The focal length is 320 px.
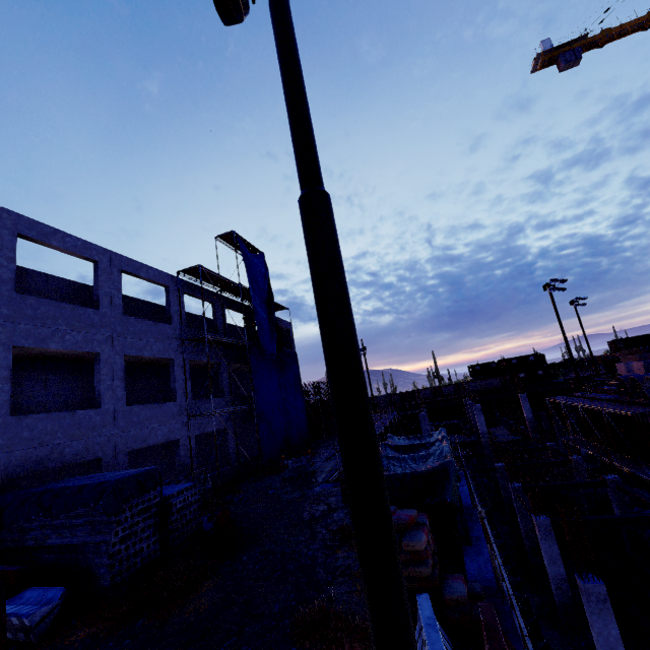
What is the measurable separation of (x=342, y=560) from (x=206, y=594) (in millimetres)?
3138

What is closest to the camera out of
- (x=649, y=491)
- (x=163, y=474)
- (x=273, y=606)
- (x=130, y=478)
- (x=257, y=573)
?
(x=273, y=606)

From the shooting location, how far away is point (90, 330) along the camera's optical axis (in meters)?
12.9

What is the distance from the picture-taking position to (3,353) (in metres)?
10.1

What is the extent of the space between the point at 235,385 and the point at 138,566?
20511mm

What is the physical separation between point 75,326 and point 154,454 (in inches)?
400

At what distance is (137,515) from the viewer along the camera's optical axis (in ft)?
28.4

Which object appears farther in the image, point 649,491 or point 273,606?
point 649,491

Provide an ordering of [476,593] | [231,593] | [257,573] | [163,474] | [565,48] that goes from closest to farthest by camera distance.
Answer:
[476,593] → [231,593] → [257,573] → [163,474] → [565,48]

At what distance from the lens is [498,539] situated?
7.52 m

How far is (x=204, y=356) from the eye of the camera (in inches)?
755

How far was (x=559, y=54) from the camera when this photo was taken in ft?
158

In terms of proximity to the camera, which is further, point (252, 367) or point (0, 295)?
point (252, 367)

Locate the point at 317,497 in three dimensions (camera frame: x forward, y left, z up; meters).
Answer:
(12.98, 0.30, -6.88)

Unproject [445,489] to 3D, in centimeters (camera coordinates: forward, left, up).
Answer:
(742, -275, -374)

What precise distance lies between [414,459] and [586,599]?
23.8ft

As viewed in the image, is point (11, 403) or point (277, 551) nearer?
point (277, 551)

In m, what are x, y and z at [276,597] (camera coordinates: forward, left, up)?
(6.76, 1.00, -5.67)

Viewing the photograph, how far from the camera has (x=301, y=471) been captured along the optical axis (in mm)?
18594

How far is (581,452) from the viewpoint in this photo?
34.5 metres

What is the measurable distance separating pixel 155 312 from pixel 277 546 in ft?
58.1

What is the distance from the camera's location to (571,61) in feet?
155

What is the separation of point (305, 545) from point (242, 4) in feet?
38.4
